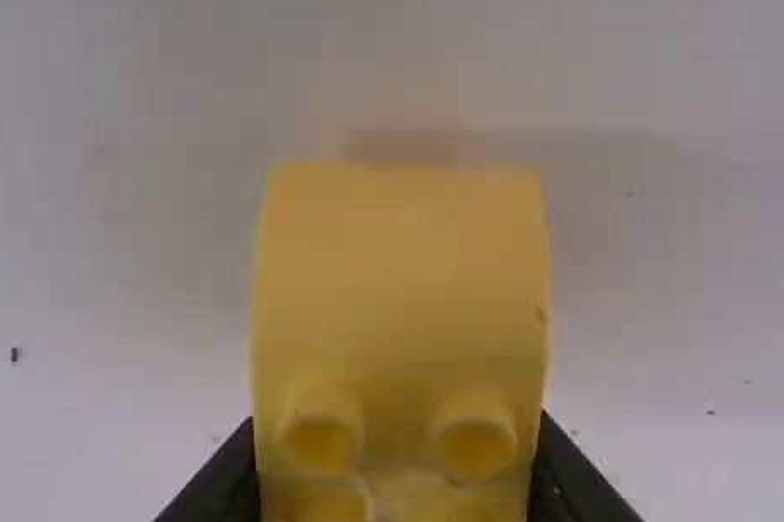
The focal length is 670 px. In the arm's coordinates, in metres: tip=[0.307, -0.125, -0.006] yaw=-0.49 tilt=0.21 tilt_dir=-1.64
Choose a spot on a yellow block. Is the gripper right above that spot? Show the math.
Yellow block: at (401, 304)
Where the gripper would land: (394, 446)
Offset right in the picture ≈ 0.000 m
Offset up in the picture ≈ 0.032 m
Picture right, in the arm's axes = (cos(yaw), sin(yaw)) = (cos(-0.49), sin(-0.49)) = (0.882, -0.471)
Picture up, in the arm's axes = (-sin(yaw), cos(yaw)) = (0.471, 0.882)
Move = offset right × picture right + offset up × picture up = 0.000 × (0.882, -0.471) + 0.032 × (0.471, 0.882) = (0.015, 0.028) m
New position = tip + move = (0.307, -0.125) + (0.015, 0.028) = (0.322, -0.097) m
Length of the move = √(0.015² + 0.028²) = 0.032 m
Lined up (within 0.02 m)? 0.032 ≥ 0.02, so no
